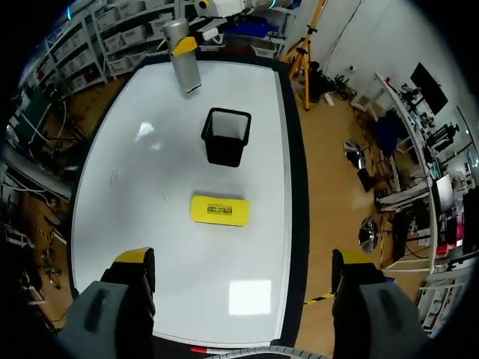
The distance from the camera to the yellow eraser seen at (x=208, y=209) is 0.28 meters.
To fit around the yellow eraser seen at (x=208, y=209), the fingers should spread 0.05 meters.
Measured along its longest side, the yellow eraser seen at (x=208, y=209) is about 0.11 meters.
